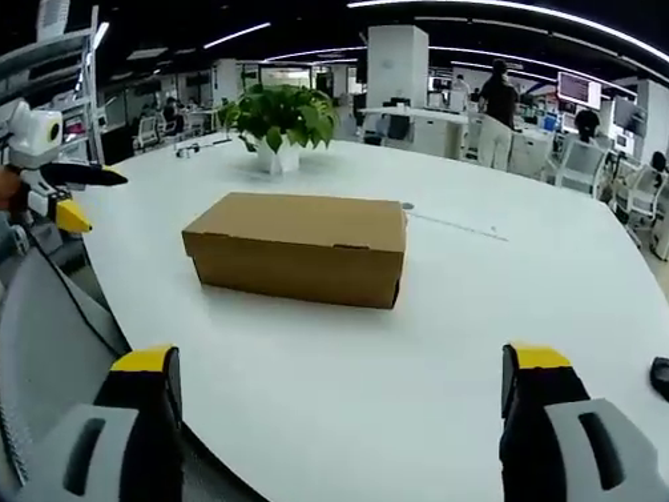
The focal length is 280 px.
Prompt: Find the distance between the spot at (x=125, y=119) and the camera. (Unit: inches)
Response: It's about 176.5 in away.

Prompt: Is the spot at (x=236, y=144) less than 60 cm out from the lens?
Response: no

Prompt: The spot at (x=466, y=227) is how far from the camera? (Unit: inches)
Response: Roughly 21.4 in.

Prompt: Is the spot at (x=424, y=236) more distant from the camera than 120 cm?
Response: no

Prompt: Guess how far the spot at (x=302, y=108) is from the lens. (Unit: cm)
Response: I'd say 71.3 cm.

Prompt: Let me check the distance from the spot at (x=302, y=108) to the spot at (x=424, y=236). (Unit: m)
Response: They're about 0.498 m apart.

